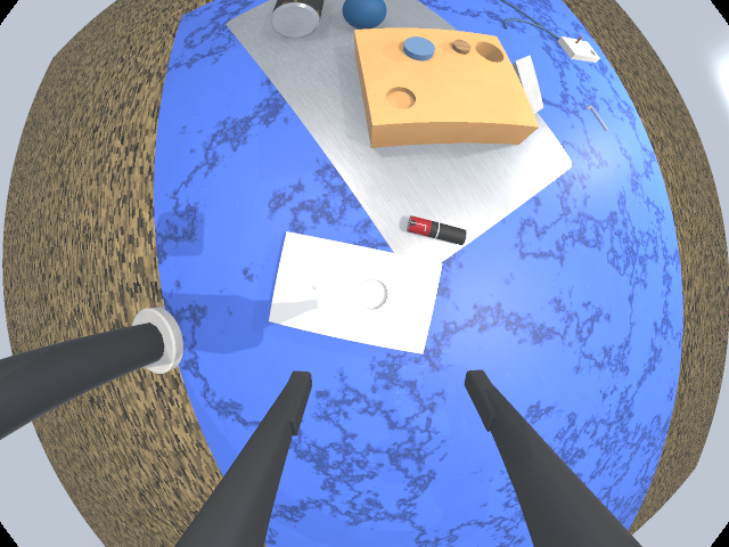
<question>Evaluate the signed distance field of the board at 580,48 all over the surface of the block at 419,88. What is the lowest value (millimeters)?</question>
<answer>235</answer>
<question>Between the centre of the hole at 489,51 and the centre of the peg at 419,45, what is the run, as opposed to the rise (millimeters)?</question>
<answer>104</answer>
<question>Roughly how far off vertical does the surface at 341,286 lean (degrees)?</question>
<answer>90</answer>
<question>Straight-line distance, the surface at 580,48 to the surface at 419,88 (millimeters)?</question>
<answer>457</answer>
